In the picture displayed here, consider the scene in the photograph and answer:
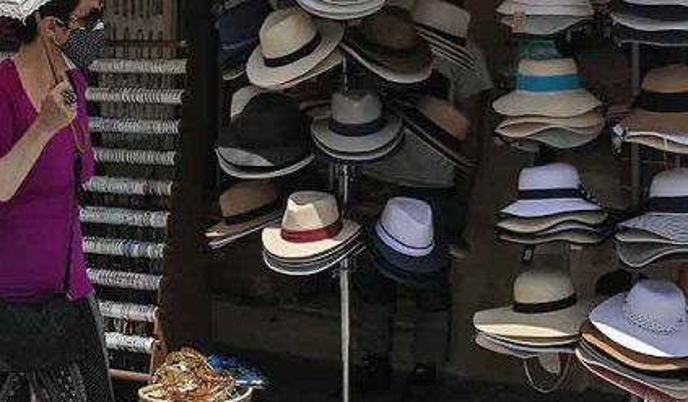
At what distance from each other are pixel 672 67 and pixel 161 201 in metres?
2.42

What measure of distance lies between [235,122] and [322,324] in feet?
6.50

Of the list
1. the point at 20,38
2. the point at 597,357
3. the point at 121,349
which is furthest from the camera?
the point at 121,349

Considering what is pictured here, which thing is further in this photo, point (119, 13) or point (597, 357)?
point (119, 13)

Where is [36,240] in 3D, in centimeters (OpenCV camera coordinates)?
(-94, 12, 573)

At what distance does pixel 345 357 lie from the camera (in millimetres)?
7537

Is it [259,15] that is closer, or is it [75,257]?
[75,257]

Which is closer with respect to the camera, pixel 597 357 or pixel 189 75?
pixel 597 357

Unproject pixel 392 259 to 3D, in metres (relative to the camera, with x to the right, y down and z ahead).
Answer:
(0.20, 0.24, 7.59)

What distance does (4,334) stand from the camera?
5712 millimetres

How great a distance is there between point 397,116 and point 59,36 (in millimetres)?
2246

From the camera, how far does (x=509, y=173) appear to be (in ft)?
28.8

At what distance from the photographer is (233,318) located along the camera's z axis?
32.1ft

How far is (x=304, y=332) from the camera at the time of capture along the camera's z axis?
9.58 metres

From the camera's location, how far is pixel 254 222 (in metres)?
7.79

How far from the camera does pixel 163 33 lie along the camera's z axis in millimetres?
8305

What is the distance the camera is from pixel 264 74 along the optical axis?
750cm

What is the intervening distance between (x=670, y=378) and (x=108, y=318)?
2634 mm

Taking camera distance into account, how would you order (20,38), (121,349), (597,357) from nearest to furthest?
(20,38)
(597,357)
(121,349)

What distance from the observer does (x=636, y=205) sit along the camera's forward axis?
7145 millimetres

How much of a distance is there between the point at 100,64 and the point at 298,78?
1.29 meters

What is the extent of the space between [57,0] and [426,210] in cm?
238

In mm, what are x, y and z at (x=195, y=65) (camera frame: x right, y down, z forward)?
(-666, -607, 8443)
